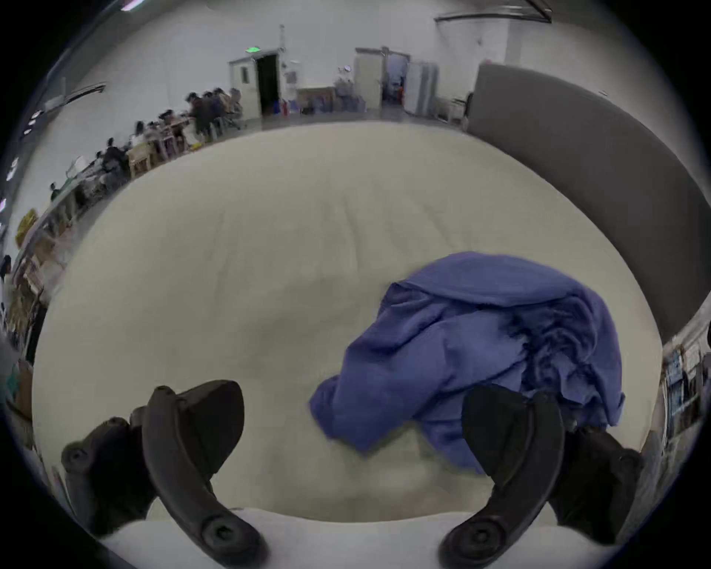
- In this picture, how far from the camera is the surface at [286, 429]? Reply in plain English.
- About 12.0 centimetres from the camera.
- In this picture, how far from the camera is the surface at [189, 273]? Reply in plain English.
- About 20.3 centimetres from the camera.
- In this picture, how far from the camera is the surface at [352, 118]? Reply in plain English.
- About 382.4 centimetres from the camera.
